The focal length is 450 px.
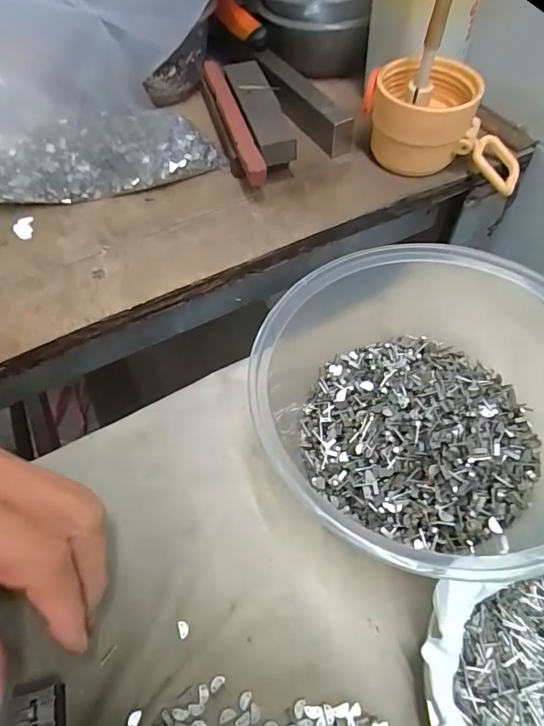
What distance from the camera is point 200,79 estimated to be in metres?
0.37

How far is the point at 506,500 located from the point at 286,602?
0.336 ft

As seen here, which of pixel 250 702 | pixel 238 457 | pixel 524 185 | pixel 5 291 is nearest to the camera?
pixel 250 702

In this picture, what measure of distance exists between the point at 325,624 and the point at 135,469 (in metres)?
0.12

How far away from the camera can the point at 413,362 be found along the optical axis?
0.747 feet

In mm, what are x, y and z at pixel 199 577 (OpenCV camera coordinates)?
(-31, 93, 198)

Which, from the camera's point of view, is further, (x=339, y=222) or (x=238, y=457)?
(x=339, y=222)

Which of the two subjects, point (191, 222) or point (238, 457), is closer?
point (238, 457)

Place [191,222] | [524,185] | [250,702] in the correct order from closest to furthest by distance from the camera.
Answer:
[250,702], [191,222], [524,185]

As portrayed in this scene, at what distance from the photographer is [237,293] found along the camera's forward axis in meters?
0.32

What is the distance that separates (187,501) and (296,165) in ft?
0.76

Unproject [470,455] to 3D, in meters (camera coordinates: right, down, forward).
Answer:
(0.085, 0.040, 0.195)

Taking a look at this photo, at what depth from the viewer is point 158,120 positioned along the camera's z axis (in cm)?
31.1

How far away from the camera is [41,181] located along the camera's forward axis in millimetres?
301

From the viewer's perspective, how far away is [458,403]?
0.21 metres

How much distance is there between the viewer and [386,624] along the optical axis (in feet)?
0.62

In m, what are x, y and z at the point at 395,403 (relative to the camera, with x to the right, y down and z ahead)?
(0.057, 0.019, 0.211)

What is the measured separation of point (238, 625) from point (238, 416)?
99 mm

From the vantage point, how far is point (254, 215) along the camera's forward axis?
0.974ft

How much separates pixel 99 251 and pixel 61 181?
0.226 ft

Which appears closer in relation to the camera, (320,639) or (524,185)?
(320,639)

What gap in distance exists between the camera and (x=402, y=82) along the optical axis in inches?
11.94

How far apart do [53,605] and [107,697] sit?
49mm
